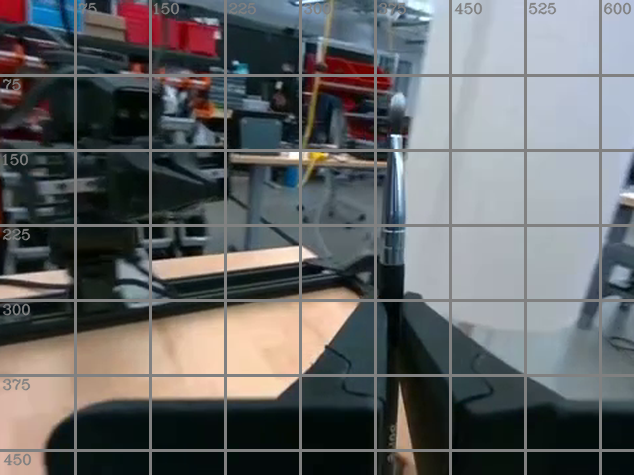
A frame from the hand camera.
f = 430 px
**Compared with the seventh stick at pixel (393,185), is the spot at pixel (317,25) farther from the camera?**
Yes.

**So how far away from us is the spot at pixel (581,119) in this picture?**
244 mm.

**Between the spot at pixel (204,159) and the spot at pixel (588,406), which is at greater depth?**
The spot at pixel (204,159).

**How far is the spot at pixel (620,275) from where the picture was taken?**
2455 mm.

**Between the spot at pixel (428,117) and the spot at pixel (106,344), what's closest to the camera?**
The spot at pixel (428,117).

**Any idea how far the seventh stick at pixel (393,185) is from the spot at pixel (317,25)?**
5020 mm.

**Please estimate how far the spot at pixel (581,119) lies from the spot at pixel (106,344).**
509 mm.

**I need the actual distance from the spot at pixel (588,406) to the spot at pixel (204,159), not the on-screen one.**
423 mm.

